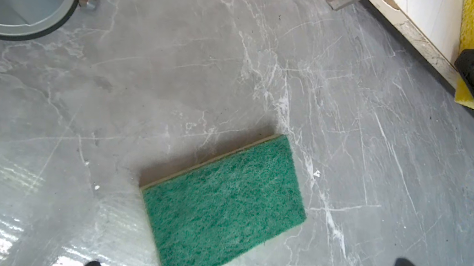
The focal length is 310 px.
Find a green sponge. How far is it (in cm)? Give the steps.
Location: (225, 208)
Endpoints: (155, 241), (298, 184)
Size in the image = √((298 - 155)² + (241 - 184)²) = 154 px
True size ≈ 11.1 cm
Depth = focal length × true size / size in the image = 310 × 11.1 / 154 = 22.3 cm
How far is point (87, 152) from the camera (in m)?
0.20
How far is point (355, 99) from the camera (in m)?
0.30
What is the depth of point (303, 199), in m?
0.27
